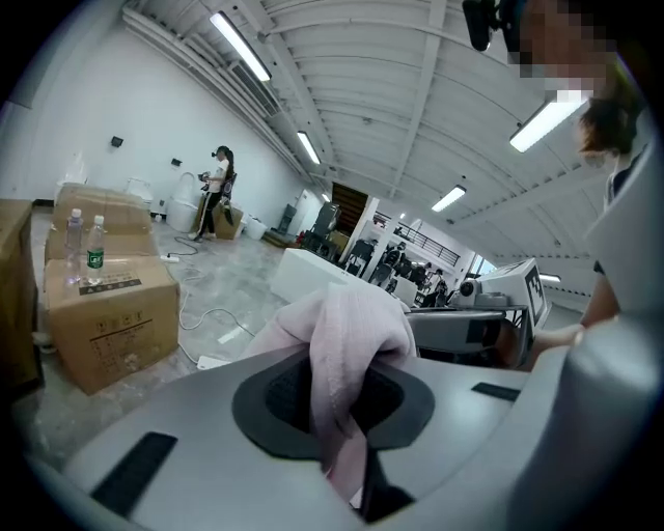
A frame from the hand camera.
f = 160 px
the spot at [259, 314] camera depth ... 4.3 ft
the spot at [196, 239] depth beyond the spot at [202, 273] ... 2.2 ft
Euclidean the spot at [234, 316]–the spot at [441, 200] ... 11.6 ft
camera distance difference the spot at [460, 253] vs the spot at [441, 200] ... 7.3 ft
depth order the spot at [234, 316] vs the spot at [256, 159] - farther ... the spot at [256, 159]
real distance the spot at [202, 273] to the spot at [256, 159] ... 10.7 ft
